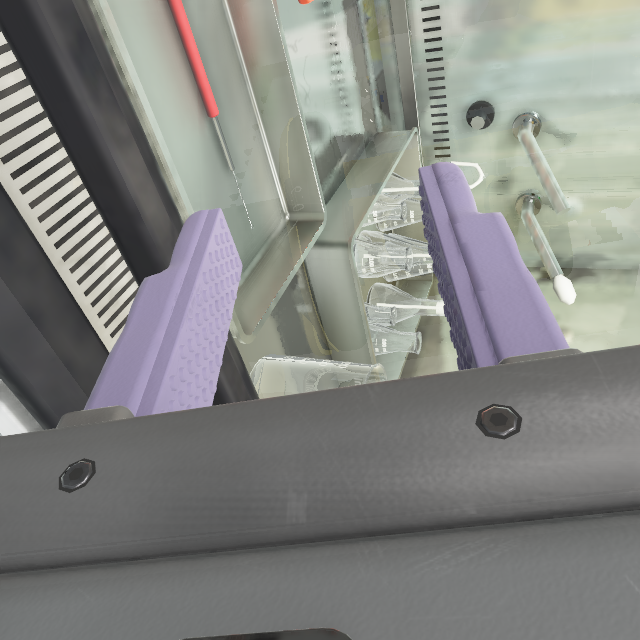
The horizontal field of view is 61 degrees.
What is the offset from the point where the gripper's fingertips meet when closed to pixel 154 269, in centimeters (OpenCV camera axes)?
(-8.6, 0.2, 12.8)

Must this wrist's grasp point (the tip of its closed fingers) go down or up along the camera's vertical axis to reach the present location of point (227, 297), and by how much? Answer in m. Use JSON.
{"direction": "down", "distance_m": 0.022}

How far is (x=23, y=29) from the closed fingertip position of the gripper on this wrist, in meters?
0.154

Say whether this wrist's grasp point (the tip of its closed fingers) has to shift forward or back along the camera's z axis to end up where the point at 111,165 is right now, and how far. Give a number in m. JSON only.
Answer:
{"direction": "forward", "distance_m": 0.093}

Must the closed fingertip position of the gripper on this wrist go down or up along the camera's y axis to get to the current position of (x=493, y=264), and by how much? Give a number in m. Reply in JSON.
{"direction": "down", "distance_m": 0.017}

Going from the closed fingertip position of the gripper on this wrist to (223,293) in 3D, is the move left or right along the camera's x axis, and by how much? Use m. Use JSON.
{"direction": "left", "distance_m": 0.026}

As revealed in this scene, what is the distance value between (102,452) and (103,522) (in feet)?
0.035

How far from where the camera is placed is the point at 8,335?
0.297 meters

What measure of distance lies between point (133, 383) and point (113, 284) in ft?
1.022

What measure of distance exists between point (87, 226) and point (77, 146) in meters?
0.133

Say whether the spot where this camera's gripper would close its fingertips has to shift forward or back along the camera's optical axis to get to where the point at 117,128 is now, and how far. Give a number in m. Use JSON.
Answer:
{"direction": "forward", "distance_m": 0.092}

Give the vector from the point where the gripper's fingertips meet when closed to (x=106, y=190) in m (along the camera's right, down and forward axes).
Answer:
(-0.100, -0.032, 0.101)

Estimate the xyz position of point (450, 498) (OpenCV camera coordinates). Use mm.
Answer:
(13, 18, 54)

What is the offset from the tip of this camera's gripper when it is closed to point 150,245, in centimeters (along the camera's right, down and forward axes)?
(-8.5, -0.9, 12.0)

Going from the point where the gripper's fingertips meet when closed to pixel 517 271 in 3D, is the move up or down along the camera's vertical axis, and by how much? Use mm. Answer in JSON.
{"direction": "down", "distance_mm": 19}

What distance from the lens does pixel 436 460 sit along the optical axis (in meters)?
0.057

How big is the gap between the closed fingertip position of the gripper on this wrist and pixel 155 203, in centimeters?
14.7

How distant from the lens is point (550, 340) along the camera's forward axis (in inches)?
3.28

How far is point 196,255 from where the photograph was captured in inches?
5.11

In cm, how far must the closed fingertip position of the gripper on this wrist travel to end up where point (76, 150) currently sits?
14.8
